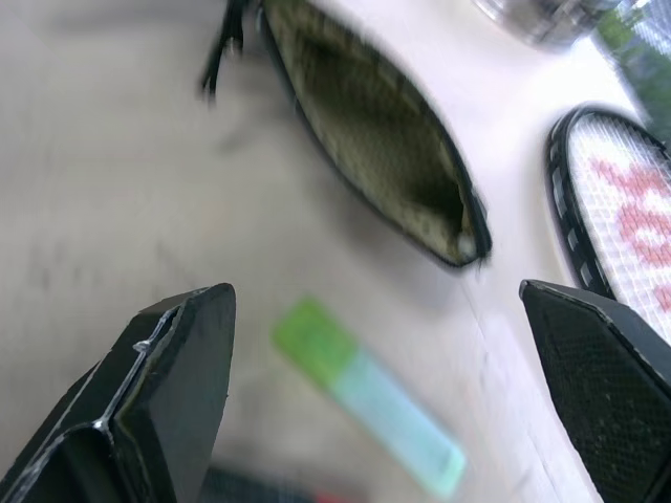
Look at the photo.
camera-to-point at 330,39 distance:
0.191 m
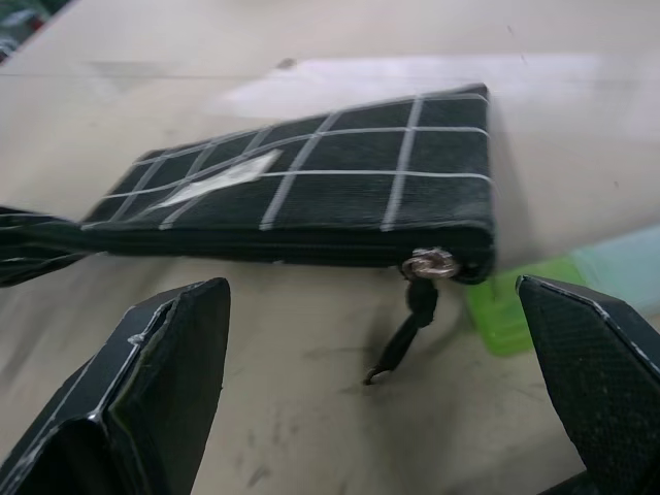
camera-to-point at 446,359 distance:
0.134 m
